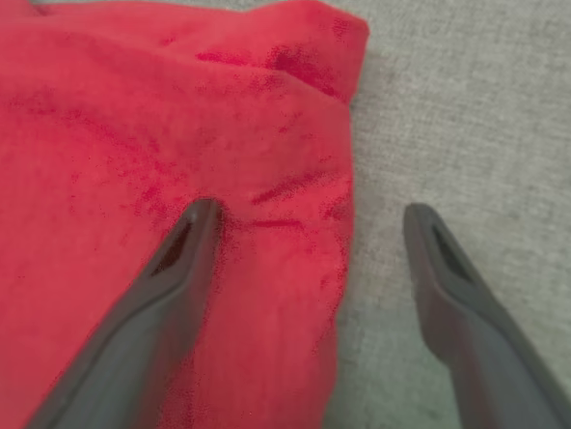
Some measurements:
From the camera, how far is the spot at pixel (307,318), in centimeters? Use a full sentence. The spot at pixel (307,318) sits 10.5 centimeters from the camera.
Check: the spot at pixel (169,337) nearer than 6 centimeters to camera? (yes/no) No.
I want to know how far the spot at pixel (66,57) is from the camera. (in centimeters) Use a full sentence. Seen from the camera, the spot at pixel (66,57) lies at a depth of 11.7 centimeters.
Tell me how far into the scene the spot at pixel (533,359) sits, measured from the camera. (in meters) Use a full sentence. Looking through the camera, the spot at pixel (533,359) is about 0.069 meters away.
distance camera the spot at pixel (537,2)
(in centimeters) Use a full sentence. The camera is separated from the spot at pixel (537,2) by 11.4 centimeters.
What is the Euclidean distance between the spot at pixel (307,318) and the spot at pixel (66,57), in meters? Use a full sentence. The real-world distance between the spot at pixel (307,318) and the spot at pixel (66,57) is approximately 0.085 meters.
